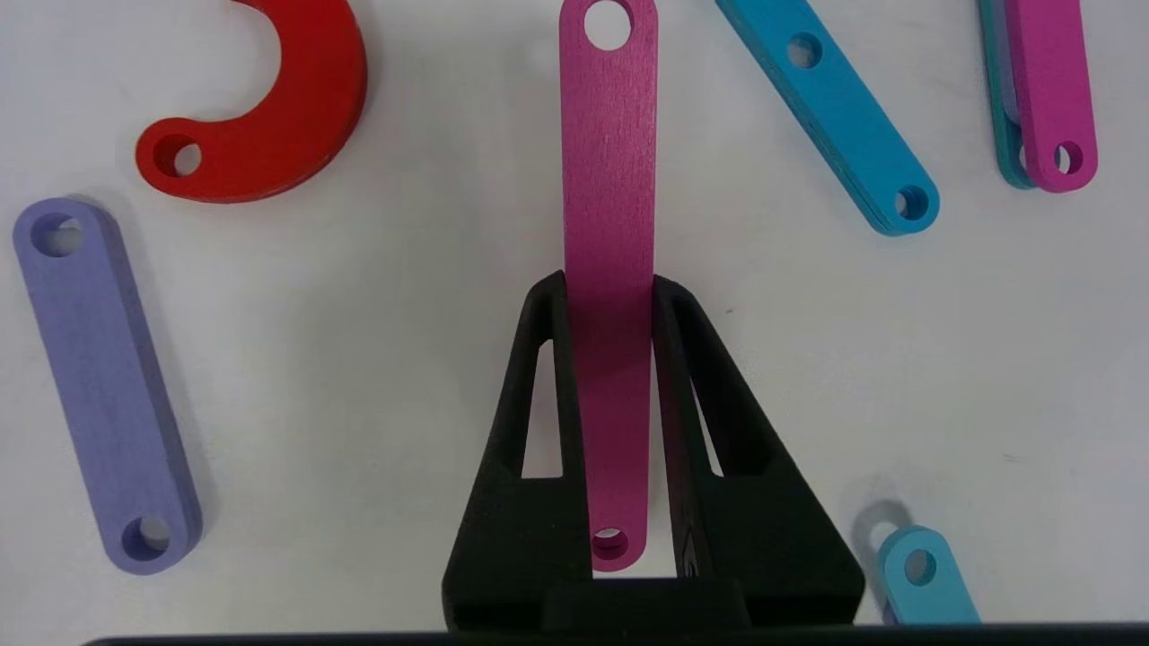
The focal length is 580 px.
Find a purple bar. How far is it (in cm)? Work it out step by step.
Position in the image: (103, 385)
Endpoints: (55, 198), (165, 569)
Apparent span = sqrt((165 - 55)**2 + (569 - 198)**2) = 387 px
Physical span ~ 8.8 cm
Depth = focal length * physical span / apparent span = 580 * 8.8 / 387 = 13.2 cm
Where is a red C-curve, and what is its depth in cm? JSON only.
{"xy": [270, 116], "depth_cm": 13.4}
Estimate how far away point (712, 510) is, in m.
0.076
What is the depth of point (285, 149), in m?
0.134
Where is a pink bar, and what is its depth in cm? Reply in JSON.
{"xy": [608, 135], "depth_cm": 11.1}
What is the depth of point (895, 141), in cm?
15.5
